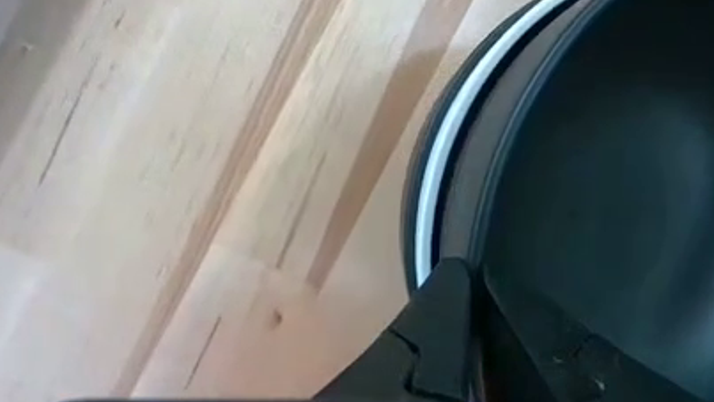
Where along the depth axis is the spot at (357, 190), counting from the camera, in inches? 8.8 in.
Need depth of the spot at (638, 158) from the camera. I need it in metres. 0.174 m.
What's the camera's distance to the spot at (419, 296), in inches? 3.4 in.
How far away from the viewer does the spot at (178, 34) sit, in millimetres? 209 mm.
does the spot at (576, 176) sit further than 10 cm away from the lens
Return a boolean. True
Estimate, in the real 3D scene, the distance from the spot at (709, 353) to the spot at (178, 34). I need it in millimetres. 209 mm.
